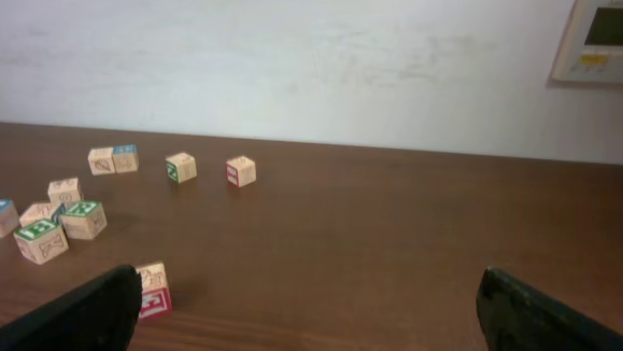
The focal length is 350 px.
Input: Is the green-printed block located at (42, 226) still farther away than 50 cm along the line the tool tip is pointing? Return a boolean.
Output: false
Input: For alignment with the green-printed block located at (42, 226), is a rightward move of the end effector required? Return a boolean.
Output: false
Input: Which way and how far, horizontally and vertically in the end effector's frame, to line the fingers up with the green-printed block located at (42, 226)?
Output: 27.4 cm to the left / 14.2 cm down
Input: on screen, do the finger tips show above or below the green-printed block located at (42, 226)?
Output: below
